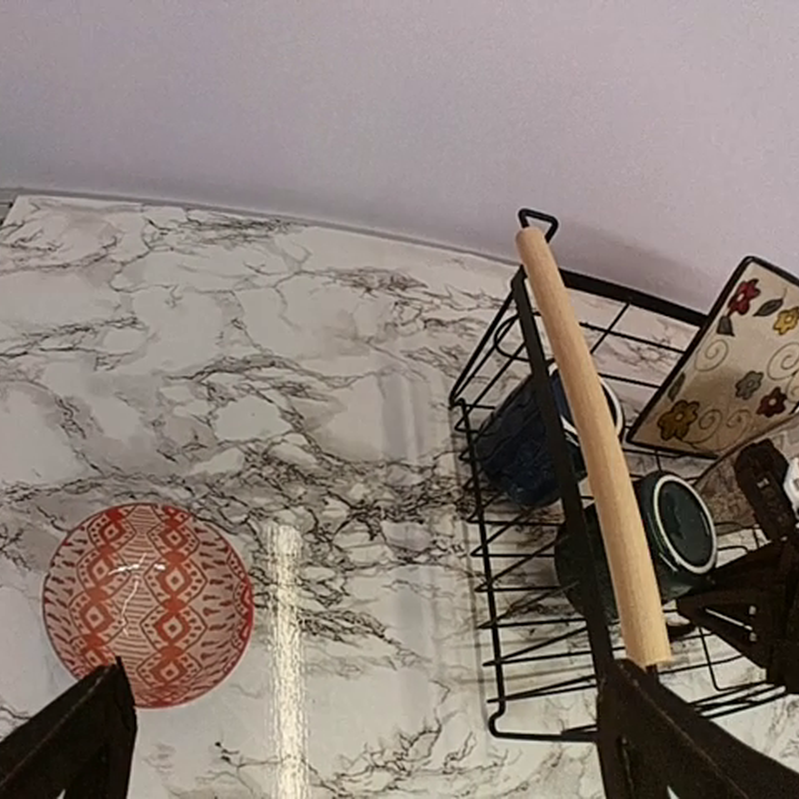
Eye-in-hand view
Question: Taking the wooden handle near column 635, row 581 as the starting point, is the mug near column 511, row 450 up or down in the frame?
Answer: up

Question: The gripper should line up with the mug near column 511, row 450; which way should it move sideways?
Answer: right

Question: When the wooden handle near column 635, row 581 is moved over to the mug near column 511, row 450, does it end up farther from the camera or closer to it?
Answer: farther

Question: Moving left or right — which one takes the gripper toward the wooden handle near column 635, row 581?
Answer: right

